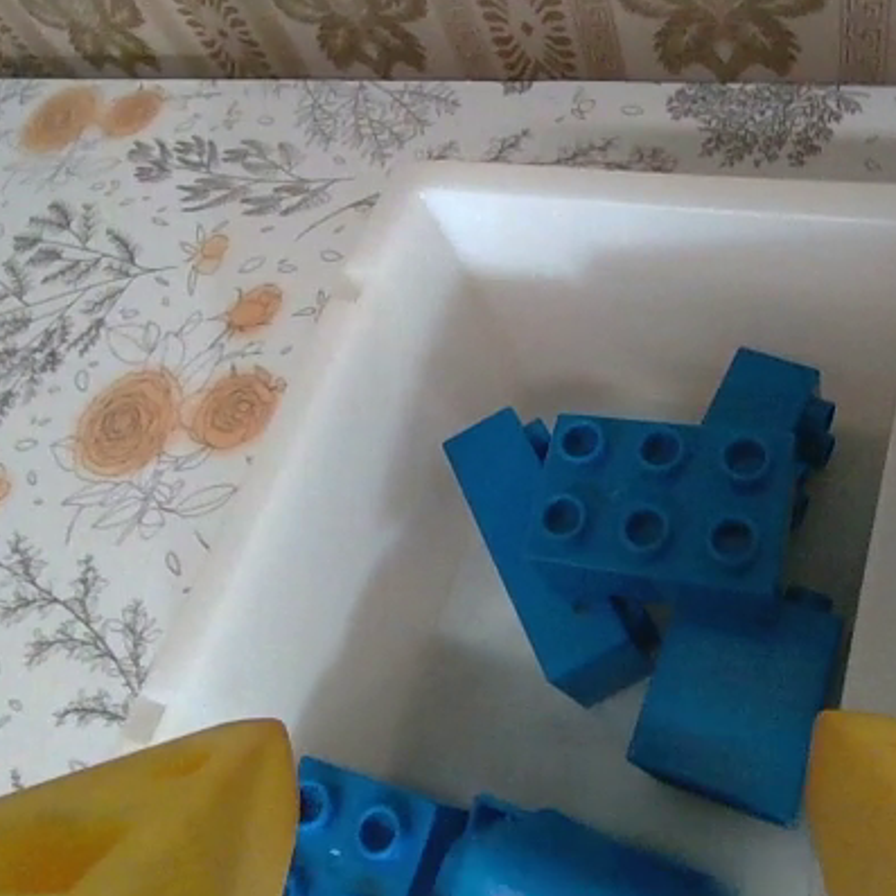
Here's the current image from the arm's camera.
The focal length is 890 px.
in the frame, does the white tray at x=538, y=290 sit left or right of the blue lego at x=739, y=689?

left

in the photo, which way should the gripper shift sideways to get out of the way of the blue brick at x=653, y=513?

left

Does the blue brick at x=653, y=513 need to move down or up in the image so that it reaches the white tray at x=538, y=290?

up

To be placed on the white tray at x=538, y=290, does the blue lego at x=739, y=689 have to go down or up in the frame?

up

